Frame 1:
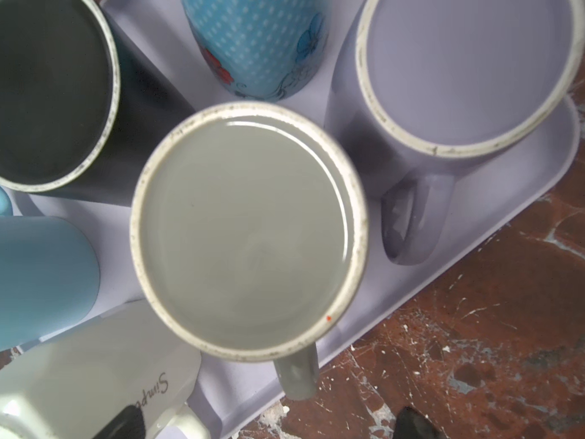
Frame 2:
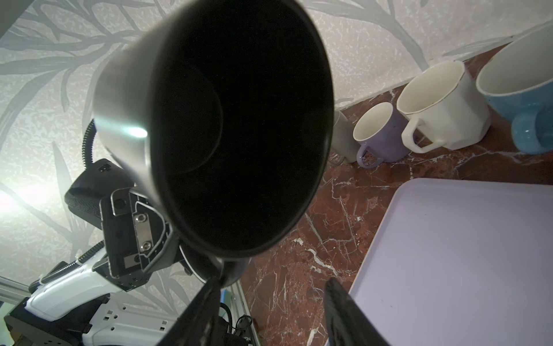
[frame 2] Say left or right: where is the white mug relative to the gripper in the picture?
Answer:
right
